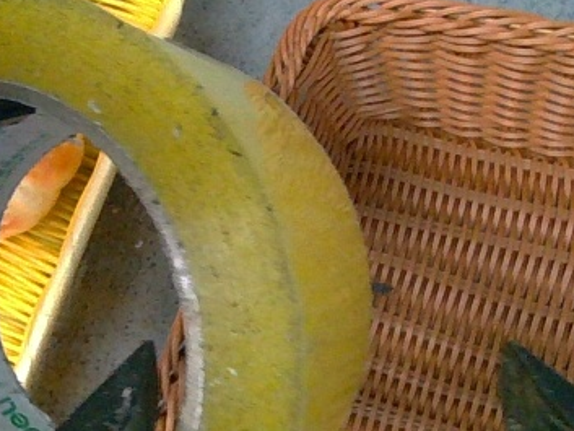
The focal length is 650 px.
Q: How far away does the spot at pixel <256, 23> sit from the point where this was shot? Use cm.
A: 36.8 cm
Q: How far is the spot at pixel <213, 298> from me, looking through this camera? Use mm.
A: 87 mm
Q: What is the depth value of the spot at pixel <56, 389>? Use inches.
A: 12.3 in
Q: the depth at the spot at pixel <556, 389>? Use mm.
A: 87 mm
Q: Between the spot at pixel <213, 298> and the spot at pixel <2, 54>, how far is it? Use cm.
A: 4.9 cm
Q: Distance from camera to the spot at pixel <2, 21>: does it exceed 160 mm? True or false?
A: False
